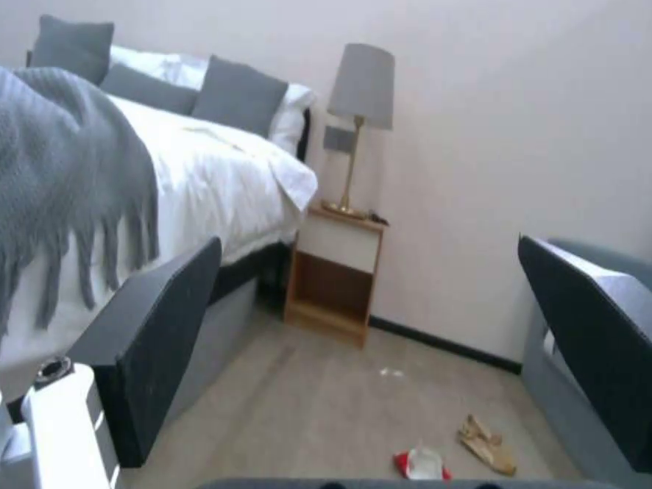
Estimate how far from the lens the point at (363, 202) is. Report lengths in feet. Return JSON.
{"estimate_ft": 6.4}
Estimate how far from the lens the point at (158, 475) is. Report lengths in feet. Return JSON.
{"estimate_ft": 2.6}
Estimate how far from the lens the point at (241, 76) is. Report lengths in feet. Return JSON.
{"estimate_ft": 5.5}
